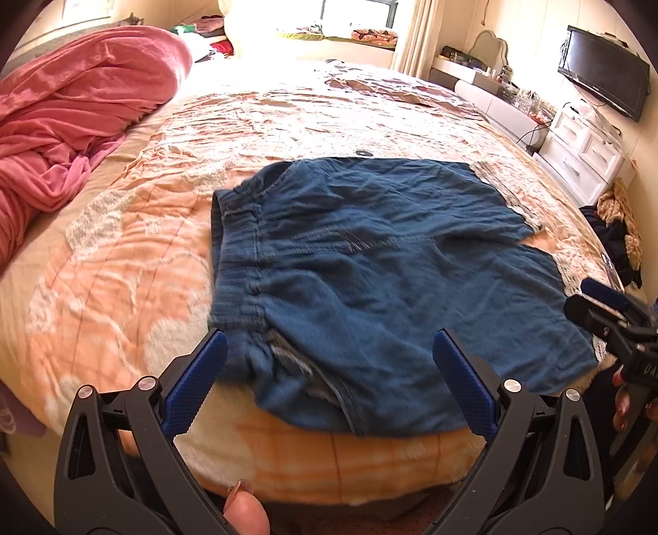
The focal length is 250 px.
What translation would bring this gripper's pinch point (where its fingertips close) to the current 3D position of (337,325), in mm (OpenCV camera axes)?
(6, 7, 37)

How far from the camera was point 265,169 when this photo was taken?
11.06 inches

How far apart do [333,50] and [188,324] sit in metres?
2.952

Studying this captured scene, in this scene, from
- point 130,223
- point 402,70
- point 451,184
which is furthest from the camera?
point 402,70

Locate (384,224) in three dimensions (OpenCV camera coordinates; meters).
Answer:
(0.061, -0.043, 0.271)

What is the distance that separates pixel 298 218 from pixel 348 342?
0.144m

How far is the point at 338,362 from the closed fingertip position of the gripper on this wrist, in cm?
2.8

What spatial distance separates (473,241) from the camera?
0.277m

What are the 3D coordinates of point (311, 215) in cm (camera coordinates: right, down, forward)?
(-1.8, -5.0, 26.4)

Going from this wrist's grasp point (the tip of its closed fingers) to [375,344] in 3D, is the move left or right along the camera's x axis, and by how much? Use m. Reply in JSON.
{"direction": "right", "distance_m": 0.032}

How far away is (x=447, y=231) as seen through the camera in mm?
262

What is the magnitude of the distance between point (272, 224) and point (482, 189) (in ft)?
1.176

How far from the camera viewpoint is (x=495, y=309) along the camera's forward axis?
0.218 metres

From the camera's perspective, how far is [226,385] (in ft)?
0.496

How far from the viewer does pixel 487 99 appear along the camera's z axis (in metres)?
1.405

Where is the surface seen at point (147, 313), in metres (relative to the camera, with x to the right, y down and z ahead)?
(-0.155, 0.043, 0.174)

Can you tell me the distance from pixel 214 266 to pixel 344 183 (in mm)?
185

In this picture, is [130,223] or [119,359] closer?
[119,359]

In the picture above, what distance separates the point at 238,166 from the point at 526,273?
42.4cm

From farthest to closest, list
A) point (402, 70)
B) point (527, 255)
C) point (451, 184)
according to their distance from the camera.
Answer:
point (402, 70) > point (451, 184) > point (527, 255)

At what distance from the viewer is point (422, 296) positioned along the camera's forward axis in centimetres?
21.4

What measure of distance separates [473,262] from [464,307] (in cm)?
6.9

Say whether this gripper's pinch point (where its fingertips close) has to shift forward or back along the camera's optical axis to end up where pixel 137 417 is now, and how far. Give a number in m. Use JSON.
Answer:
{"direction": "back", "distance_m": 0.085}

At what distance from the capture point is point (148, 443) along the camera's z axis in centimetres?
3.8

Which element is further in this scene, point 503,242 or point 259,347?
point 503,242

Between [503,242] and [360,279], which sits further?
[503,242]

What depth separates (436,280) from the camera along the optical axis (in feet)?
0.752
